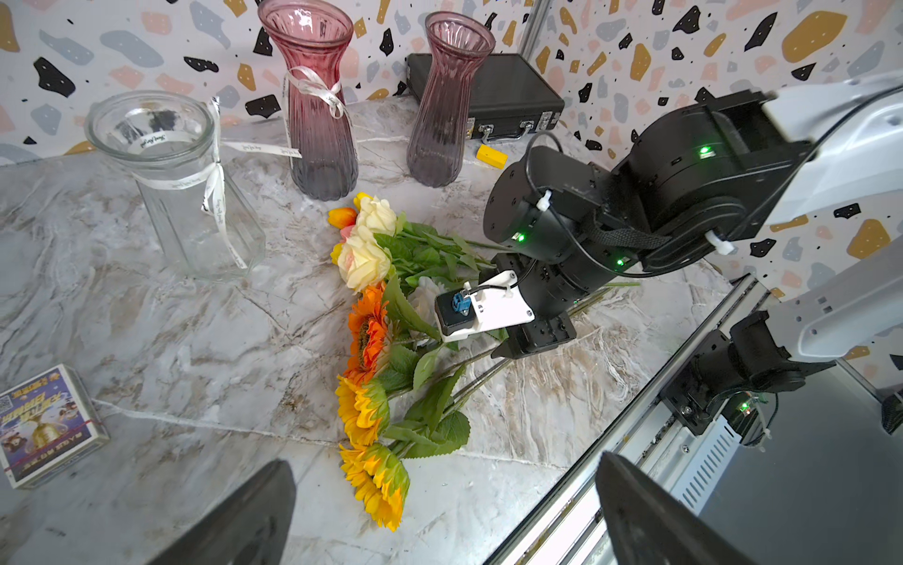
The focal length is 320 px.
<question>By how much should the gripper move forward to bring its tips level with the sunflowers?
Options: 13.1 cm | 22.2 cm</question>
<answer>22.2 cm</answer>
<question>What lateral correction lines the TCP up with the roses?
Options: right: 9.6 cm | left: 9.6 cm</question>
<answer>left: 9.6 cm</answer>
<question>In the approach direction, what's the distance between the fingertips and the roses?
Options: 61.6 cm | 29.2 cm</question>
<answer>29.2 cm</answer>
<question>How far do the fingertips need to slide left or right to match up with the sunflowers?
Options: right: 8.4 cm | left: 8.4 cm</question>
<answer>left: 8.4 cm</answer>
